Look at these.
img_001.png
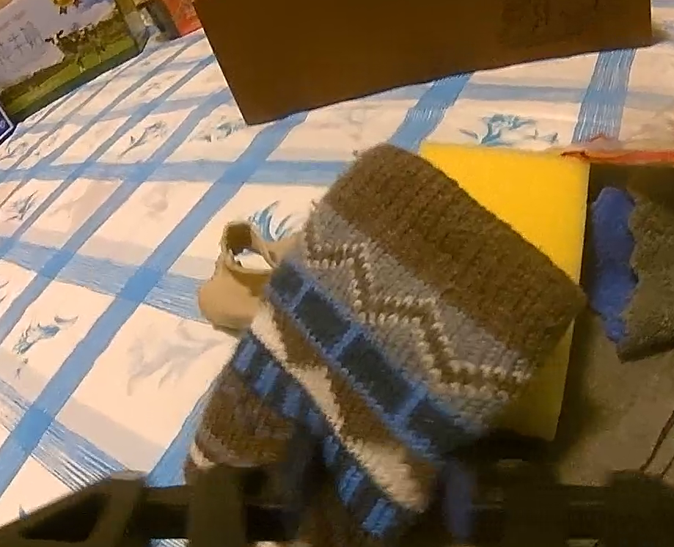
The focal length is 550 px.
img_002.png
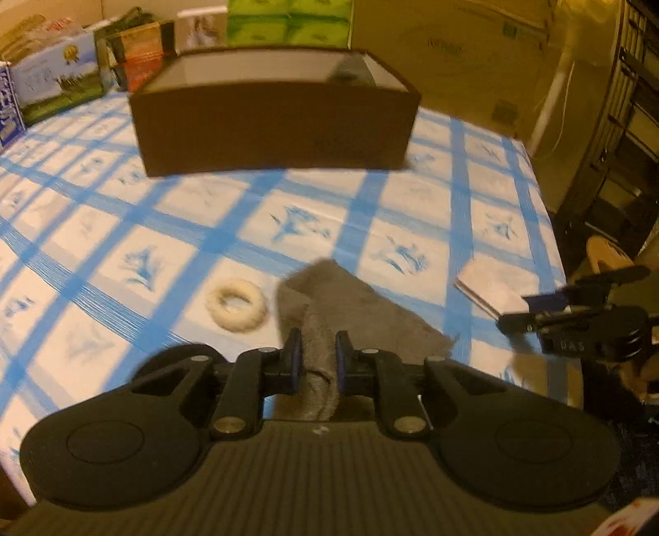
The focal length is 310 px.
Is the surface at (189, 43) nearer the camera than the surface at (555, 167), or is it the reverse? the surface at (189, 43)
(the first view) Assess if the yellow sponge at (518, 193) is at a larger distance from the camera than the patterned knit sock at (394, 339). yes
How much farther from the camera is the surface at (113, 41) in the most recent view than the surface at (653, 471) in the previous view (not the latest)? 32.9 centimetres
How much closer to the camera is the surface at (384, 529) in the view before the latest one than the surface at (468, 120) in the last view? 42.8 centimetres
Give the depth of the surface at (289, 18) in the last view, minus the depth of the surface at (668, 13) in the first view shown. 9.8 centimetres
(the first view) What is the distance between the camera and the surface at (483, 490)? approx. 9.0 centimetres
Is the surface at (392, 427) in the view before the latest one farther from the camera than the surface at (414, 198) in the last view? no
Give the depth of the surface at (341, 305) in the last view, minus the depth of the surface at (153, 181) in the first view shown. -19.3 centimetres
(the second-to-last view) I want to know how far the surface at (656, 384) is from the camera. approx. 16.3 centimetres
